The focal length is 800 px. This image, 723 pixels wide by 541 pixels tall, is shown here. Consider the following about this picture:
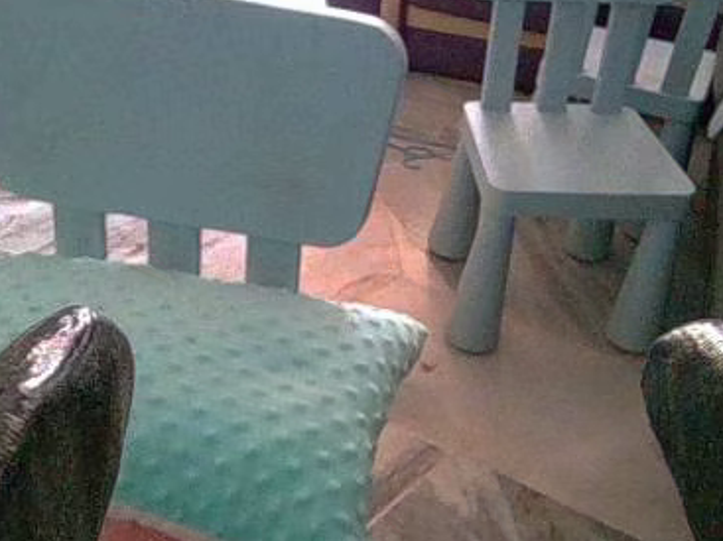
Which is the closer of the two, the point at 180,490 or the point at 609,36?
the point at 180,490

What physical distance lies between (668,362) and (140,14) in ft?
2.06

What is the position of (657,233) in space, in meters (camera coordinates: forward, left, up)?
(1.226, -0.444, 0.057)

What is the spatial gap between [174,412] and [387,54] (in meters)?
0.32

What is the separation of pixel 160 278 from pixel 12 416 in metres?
0.61

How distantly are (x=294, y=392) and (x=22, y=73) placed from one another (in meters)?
0.38

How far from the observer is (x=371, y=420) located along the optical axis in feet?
1.81

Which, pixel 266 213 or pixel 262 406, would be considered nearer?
pixel 262 406

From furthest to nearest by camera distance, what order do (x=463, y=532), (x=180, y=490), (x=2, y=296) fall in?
(x=463, y=532) → (x=2, y=296) → (x=180, y=490)

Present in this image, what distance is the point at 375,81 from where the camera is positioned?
2.083 ft

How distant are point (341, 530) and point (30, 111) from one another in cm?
45.7

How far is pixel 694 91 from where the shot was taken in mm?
1473

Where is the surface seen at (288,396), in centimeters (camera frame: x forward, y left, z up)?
(54.5, 5.1, -8.6)

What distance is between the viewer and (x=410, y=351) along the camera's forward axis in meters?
0.64

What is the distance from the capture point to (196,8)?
2.093 feet

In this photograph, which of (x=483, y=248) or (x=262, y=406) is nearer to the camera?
(x=262, y=406)

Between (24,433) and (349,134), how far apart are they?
23.70 inches

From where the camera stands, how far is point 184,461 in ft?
1.67

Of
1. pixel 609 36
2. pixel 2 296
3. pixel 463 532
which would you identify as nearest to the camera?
pixel 2 296

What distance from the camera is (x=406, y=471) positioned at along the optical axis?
3.676 feet

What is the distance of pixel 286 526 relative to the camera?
497mm

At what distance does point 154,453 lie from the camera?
51.0 cm

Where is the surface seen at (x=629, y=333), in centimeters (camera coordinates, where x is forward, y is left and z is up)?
(132.7, -43.7, -10.3)
